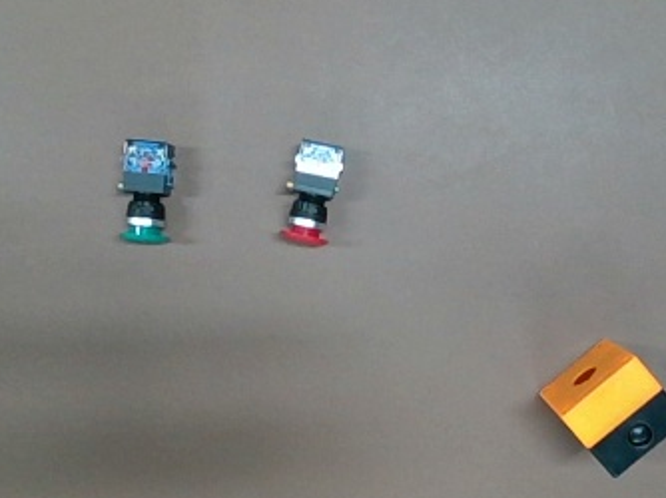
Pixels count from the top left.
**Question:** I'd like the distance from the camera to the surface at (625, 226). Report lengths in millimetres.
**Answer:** Its depth is about 623 millimetres.

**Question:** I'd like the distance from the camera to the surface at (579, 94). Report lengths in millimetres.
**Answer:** Its depth is about 617 millimetres.

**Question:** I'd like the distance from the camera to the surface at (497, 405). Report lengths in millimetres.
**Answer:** Its depth is about 637 millimetres.

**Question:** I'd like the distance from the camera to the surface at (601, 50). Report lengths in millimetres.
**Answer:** Its depth is about 614 millimetres.

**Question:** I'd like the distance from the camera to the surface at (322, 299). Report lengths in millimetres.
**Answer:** Its depth is about 635 millimetres.

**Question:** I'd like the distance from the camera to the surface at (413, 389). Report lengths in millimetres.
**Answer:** Its depth is about 638 millimetres.

